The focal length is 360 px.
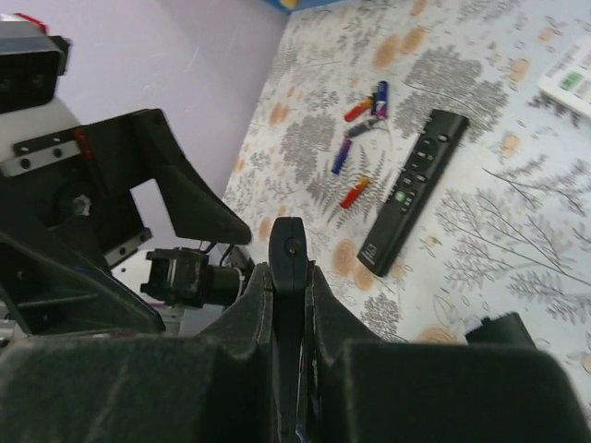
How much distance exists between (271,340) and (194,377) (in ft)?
0.15

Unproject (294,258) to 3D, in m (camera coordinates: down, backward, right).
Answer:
(0.011, -0.122, -0.001)

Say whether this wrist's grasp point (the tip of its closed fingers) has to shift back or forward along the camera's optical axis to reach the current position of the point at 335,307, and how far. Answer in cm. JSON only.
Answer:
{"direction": "back", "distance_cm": 5.1}

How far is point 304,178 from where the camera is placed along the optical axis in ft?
1.66

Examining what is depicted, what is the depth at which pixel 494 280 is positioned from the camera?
24.4 cm

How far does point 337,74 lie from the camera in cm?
49.2

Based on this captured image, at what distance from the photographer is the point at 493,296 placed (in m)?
0.24

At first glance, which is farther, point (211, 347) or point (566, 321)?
point (566, 321)

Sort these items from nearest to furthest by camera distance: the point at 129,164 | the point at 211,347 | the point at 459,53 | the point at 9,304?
the point at 211,347 < the point at 9,304 < the point at 129,164 < the point at 459,53

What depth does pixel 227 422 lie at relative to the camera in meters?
0.04

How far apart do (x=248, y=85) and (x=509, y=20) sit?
0.57 meters

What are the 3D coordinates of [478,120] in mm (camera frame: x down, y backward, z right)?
(-83, -284, 144)

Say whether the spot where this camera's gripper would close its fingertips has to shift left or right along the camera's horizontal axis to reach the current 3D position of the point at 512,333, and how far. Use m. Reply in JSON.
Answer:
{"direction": "right", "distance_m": 0.135}

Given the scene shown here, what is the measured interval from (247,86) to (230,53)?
0.07m

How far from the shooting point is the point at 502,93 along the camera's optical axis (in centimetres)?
27.1

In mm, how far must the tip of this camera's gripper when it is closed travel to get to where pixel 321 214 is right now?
300

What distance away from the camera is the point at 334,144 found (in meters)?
0.46

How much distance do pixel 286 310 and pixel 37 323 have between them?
173 millimetres

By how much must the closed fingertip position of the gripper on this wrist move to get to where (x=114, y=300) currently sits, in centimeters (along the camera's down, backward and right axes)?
(1.9, -3.6, -9.2)

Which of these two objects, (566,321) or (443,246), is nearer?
(566,321)

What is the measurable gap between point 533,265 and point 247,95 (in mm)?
673

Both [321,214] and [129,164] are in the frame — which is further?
[321,214]

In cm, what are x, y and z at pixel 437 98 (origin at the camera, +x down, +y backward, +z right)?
(-11.5, -32.6, 12.8)

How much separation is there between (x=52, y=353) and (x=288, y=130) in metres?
0.58

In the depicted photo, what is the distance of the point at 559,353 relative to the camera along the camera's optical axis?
20.3 cm

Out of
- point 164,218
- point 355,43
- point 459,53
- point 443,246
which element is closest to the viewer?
point 443,246

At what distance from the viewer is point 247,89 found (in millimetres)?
768
